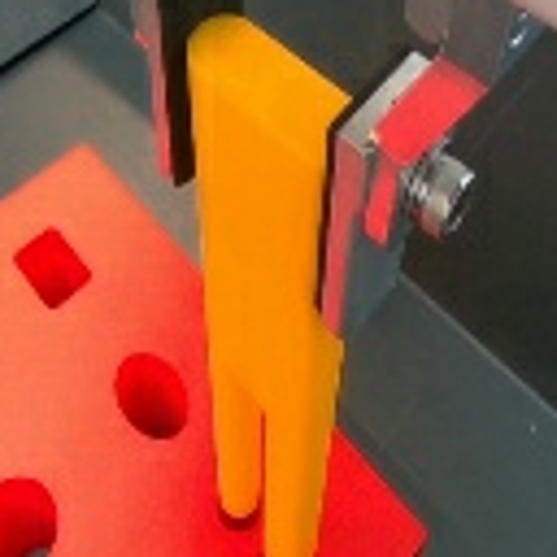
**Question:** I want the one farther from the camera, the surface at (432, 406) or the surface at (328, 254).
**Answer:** the surface at (432, 406)

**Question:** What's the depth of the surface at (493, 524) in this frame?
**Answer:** around 30.8 cm

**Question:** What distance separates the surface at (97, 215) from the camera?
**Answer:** around 32.8 cm

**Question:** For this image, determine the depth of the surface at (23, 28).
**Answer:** around 46.8 cm

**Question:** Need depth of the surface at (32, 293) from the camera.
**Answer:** around 30.3 cm

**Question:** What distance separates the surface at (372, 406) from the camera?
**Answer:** around 33.7 cm

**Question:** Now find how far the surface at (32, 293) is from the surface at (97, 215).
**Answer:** around 4.4 cm

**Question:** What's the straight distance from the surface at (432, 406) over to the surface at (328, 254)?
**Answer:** around 23.1 cm

